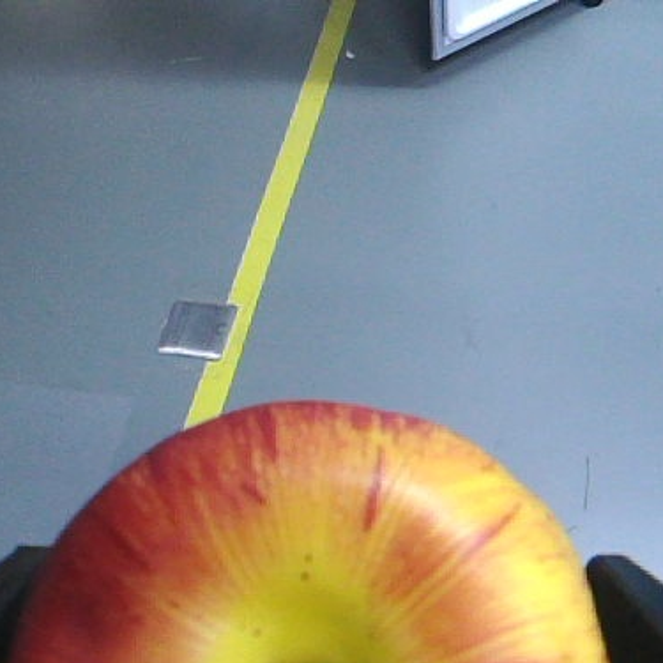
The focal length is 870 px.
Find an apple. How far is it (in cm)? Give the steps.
Pixel: (312, 632)
Opposite edges: (20, 624), (596, 624)
Size in the image = 596 − 20 = 576 px
Real size ≈ 6.5 cm
Depth = focal length × real size ÷ size in the image = 870 × 6.5 ÷ 576 = 9.8 cm
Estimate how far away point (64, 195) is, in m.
1.693
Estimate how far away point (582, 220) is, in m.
1.463
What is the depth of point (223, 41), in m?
1.863
